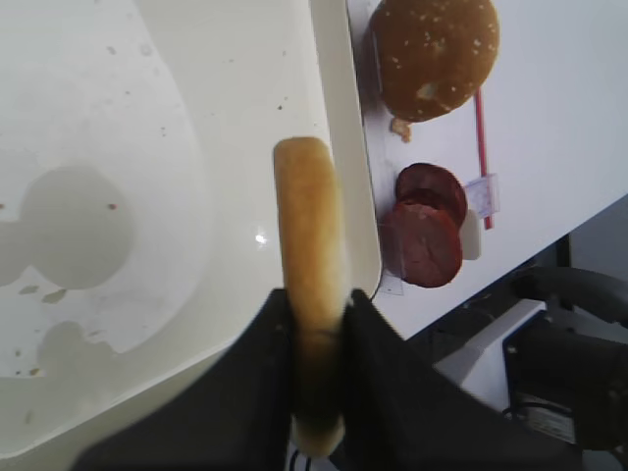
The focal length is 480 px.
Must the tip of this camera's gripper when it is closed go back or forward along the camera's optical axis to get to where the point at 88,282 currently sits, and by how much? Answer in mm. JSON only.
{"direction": "forward", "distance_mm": 115}

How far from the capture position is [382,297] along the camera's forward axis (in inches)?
14.98

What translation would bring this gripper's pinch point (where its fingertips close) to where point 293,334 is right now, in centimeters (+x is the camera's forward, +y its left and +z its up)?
(-1.6, 0.6, 0.1)

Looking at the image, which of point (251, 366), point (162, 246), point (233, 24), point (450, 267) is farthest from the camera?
point (450, 267)

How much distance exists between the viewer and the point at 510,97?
488 millimetres

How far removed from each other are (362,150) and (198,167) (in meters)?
0.11

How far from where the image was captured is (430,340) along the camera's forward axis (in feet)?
1.47

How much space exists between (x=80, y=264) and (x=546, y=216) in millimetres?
493

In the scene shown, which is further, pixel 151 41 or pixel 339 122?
pixel 339 122

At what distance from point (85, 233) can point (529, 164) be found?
1.479ft

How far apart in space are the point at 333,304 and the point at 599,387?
15.66 inches

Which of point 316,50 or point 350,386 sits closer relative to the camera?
point 350,386

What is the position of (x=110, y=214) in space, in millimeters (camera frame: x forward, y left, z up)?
(241, 102, -1)

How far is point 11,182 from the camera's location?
0.700ft

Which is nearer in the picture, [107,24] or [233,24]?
[107,24]

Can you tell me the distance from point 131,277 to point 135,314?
2.0 cm

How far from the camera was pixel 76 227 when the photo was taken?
231 millimetres

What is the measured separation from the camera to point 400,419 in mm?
63

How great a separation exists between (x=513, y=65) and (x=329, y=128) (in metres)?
0.26

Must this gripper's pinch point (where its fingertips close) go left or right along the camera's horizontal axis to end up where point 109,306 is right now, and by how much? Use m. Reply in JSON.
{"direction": "left", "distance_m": 0.104}

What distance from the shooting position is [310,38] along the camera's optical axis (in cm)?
31.8

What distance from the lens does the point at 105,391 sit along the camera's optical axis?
9.58 inches

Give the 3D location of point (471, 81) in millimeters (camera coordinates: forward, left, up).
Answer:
(293, -95, 79)

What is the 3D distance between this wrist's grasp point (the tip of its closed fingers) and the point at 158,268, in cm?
16.1

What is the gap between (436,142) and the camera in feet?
1.36

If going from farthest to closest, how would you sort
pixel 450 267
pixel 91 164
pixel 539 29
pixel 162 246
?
pixel 539 29, pixel 450 267, pixel 162 246, pixel 91 164

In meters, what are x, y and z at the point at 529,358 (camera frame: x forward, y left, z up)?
(0.450, -0.199, -0.136)
